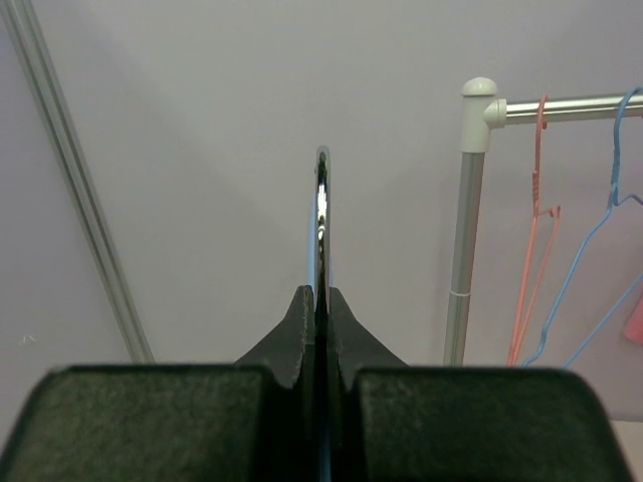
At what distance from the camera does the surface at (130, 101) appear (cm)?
About 63.6 centimeters
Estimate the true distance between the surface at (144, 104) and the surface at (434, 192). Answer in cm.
About 48.2 centimeters
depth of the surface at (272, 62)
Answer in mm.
About 565 millimeters
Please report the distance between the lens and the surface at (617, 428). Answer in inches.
About 25.3 inches
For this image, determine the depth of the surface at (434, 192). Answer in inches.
About 23.0 inches
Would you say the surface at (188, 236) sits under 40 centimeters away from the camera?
No
